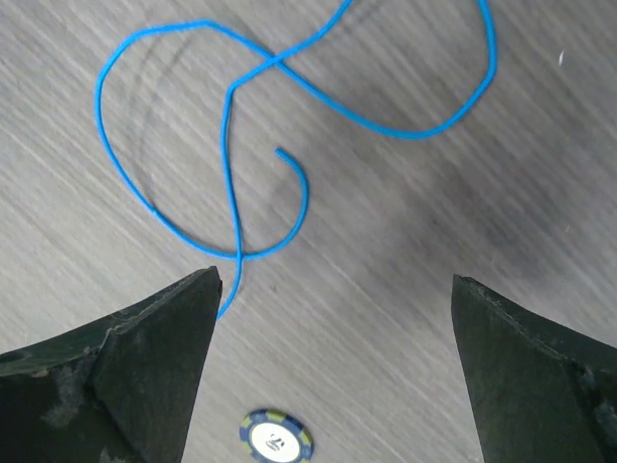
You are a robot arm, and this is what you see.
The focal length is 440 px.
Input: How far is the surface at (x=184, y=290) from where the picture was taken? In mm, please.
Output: 126 millimetres
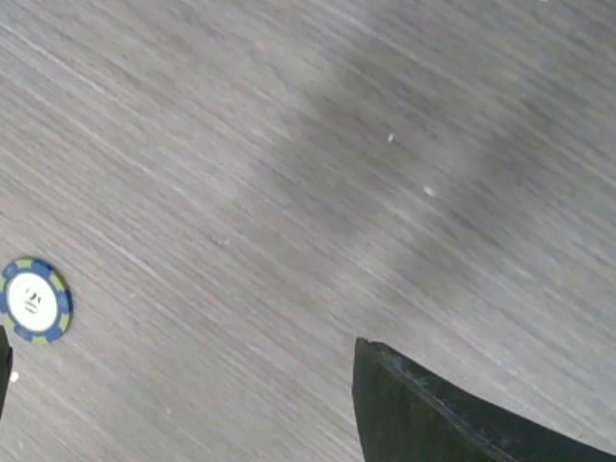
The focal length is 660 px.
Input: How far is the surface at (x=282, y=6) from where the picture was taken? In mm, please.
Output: 229 millimetres
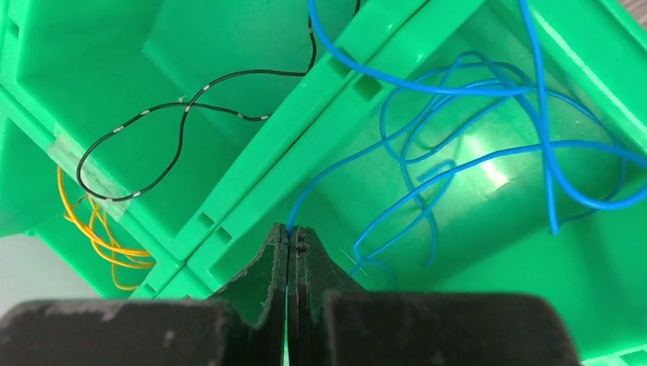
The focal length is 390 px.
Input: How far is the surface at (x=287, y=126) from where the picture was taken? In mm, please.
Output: 125 millimetres
